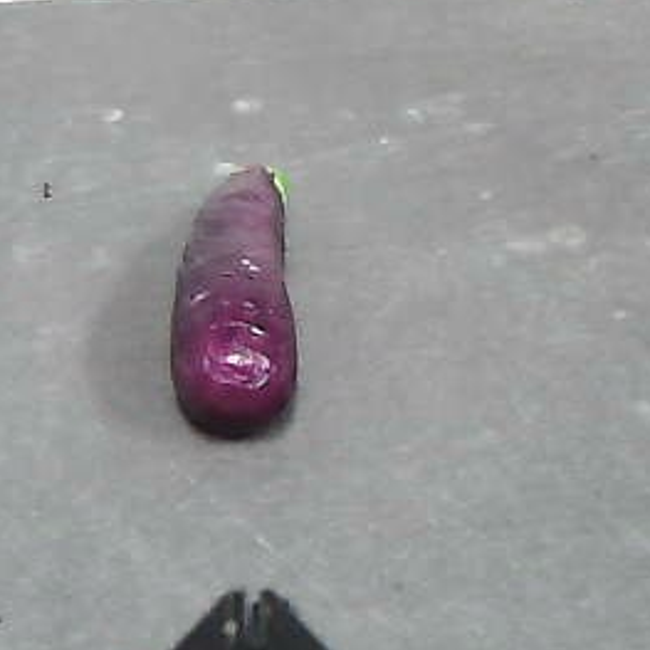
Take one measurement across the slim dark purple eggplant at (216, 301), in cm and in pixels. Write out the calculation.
True span ≈ 3.4 cm
Edge pixels: (176, 301), (290, 301)
Span in pixels = 290 − 176 = 114 px
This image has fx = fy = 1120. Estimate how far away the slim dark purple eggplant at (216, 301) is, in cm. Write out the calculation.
Distance from the camera = focal length × true span / span in pixels = 1120 × 3.4 / 114 = 33.4 cm
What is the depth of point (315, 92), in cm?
55.8
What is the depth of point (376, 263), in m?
0.42
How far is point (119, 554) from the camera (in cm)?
29.2
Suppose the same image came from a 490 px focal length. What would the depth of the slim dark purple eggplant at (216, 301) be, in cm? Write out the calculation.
Distance from the camera = focal length × true span / span in pixels = 490 × 3.4 / 114 = 14.6 cm
